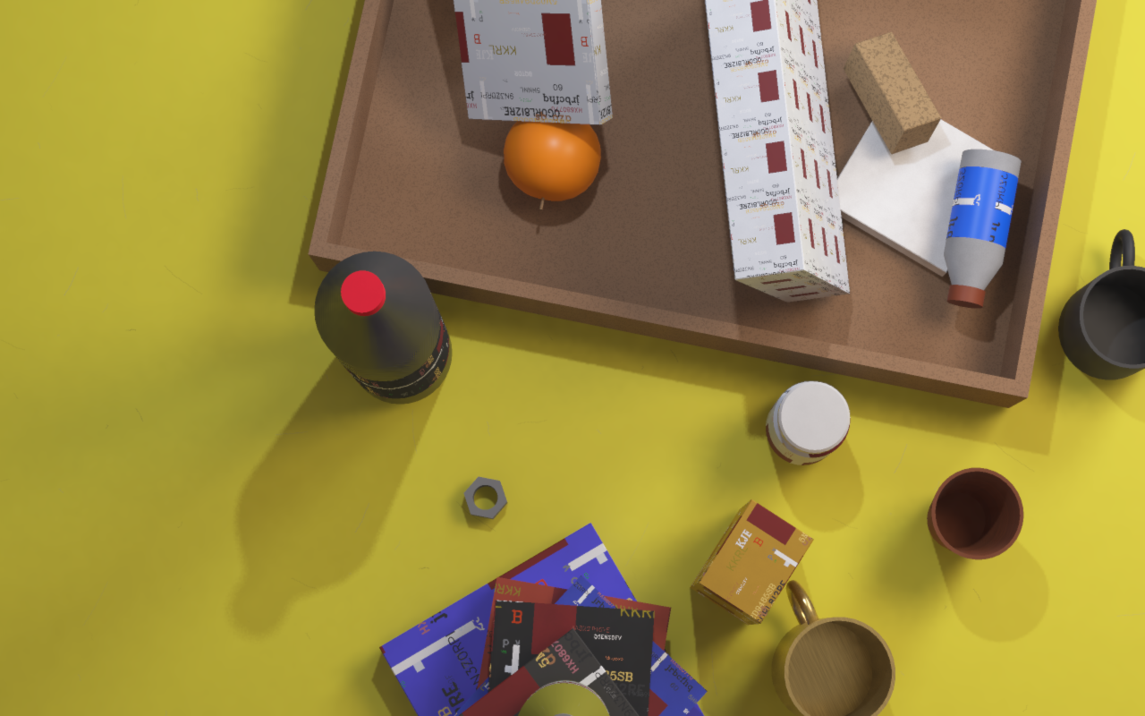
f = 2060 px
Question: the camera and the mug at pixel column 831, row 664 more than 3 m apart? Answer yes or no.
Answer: No

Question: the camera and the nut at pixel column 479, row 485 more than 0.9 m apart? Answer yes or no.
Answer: Yes

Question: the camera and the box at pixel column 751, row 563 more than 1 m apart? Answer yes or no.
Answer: Yes

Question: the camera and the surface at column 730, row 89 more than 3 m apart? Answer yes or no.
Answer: No

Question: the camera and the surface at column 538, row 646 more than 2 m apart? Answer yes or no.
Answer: No

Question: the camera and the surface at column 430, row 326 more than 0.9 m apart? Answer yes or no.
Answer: Yes

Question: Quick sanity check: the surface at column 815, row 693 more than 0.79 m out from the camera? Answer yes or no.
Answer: Yes

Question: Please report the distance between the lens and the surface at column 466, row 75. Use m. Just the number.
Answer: 1.72

